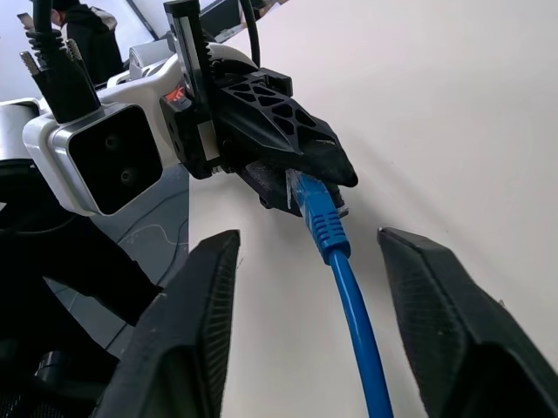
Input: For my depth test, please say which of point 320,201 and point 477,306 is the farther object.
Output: point 320,201
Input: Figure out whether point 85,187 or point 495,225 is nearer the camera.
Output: point 85,187
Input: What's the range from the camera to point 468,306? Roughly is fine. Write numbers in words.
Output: six centimetres
